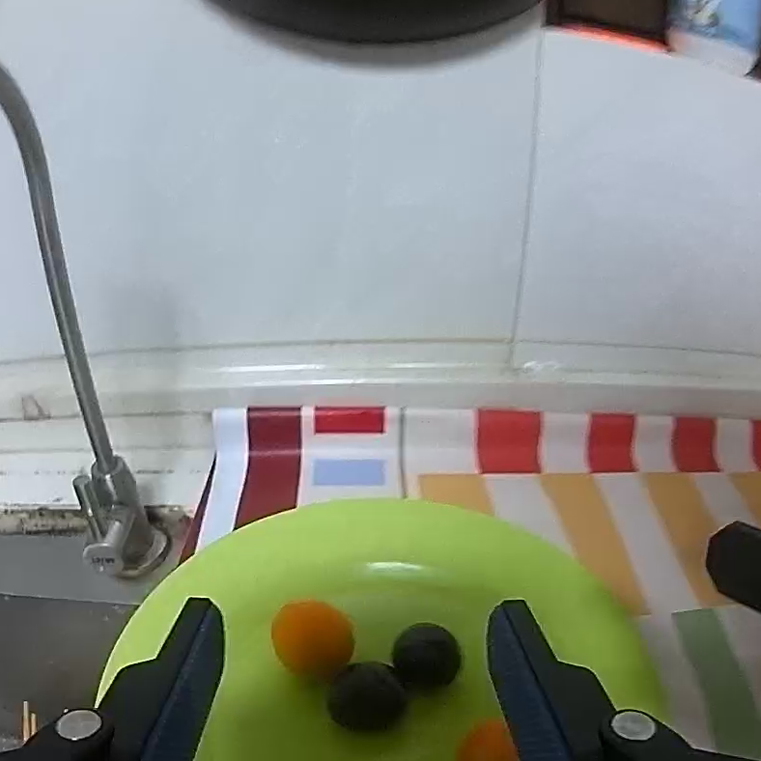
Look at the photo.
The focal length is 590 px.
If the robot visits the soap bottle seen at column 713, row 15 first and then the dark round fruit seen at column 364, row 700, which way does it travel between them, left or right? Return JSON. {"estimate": "left"}
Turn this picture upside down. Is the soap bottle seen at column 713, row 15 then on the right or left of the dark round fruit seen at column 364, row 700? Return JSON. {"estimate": "left"}
